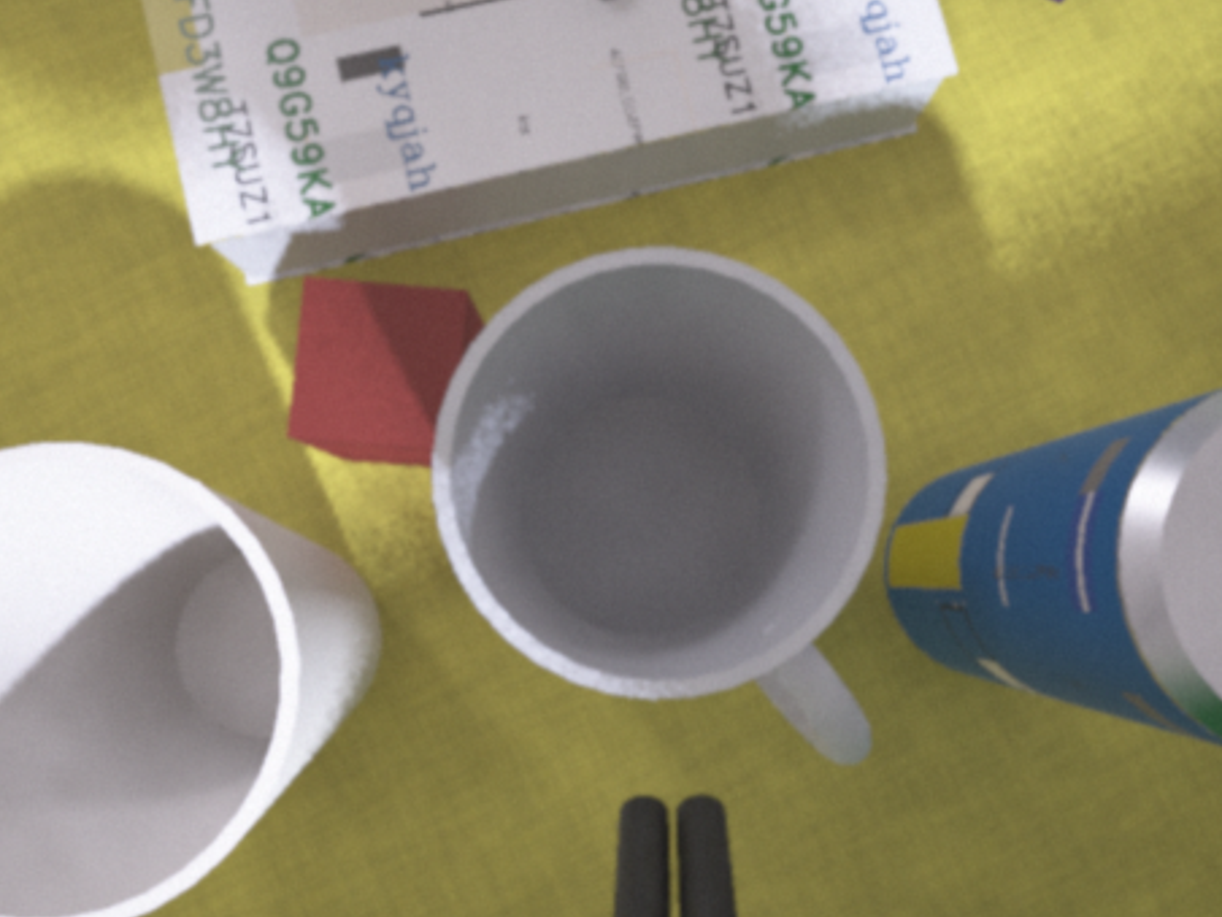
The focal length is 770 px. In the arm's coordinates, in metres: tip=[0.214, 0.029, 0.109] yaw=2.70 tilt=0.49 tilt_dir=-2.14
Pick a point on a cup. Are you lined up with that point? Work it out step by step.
Cup: pixel (71, 685)
Spot straight below the gripper: (635, 671)
Error right in the picture ≈ -0.144 m
Error up in the picture ≈ 0.006 m
Picture right, in the arm's axes = (cos(yaw), sin(yaw)) = (cos(2.70), sin(2.70)) = (-0.904, 0.427)
Picture up, in the arm's axes = (-sin(yaw), cos(yaw)) = (-0.427, -0.904)
Move = error right × picture right + error up × picture up = -0.144 × (-0.904, 0.427) + 0.006 × (-0.427, -0.904) = (0.128, -0.067) m
Target = tip + move = (0.214, 0.029) + (0.128, -0.067) = (0.342, -0.038) m
Length of the move = √(0.128² + (-0.067)²) = 0.144 m
Lined up (within 0.02 m)? 0.144 ≥ 0.02, so no
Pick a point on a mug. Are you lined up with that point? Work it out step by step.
Mug: pixel (666, 482)
Spot straight below the gripper: (635, 671)
Error right in the picture ≈ 0.011 m
Error up in the picture ≈ 0.058 m
Picture right, in the arm's axes = (cos(yaw), sin(yaw)) = (cos(2.70), sin(2.70)) = (-0.904, 0.427)
Picture up, in the arm's axes = (-sin(yaw), cos(yaw)) = (-0.427, -0.904)
Move = error right × picture right + error up × picture up = 0.011 × (-0.904, 0.427) + 0.058 × (-0.427, -0.904) = (-0.035, -0.048) m
Target = tip + move = (0.214, 0.029) + (-0.035, -0.048) = (0.179, -0.019) m
Length of the move = √((-0.035)² + (-0.048)²) = 0.059 m
Lined up (within 0.02 m)? 0.059 ≥ 0.02, so no
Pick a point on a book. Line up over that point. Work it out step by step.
Book: pixel (498, 50)
Spot straight below the gripper: (635, 671)
Error right in the picture ≈ -0.035 m
Error up in the picture ≈ 0.181 m
Picture right, in the arm's axes = (cos(yaw), sin(yaw)) = (cos(2.70), sin(2.70)) = (-0.904, 0.427)
Picture up, in the arm's axes = (-sin(yaw), cos(yaw)) = (-0.427, -0.904)
Move = error right × picture right + error up × picture up = -0.035 × (-0.904, 0.427) + 0.181 × (-0.427, -0.904) = (-0.046, -0.179) m
Target = tip + move = (0.214, 0.029) + (-0.046, -0.179) = (0.168, -0.150) m
Length of the move = √((-0.046)² + (-0.179)²) = 0.185 m
Lined up before the move (within 0.02 m)? 0.185 ≥ 0.02, so no
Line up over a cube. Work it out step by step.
Cube: pixel (377, 366)
Spot straight below the gripper: (635, 671)
Error right in the picture ≈ -0.067 m
Error up in the picture ≈ 0.086 m
Picture right, in the arm's axes = (cos(yaw), sin(yaw)) = (cos(2.70), sin(2.70)) = (-0.904, 0.427)
Picture up, in the arm's axes = (-sin(yaw), cos(yaw)) = (-0.427, -0.904)
Move = error right × picture right + error up × picture up = -0.067 × (-0.904, 0.427) + 0.086 × (-0.427, -0.904) = (0.024, -0.106) m
Target = tip + move = (0.214, 0.029) + (0.024, -0.106) = (0.238, -0.077) m
Length of the move = √(0.024² + (-0.106)²) = 0.109 m
Lined up before the move (within 0.02 m)? 0.109 ≥ 0.02, so no
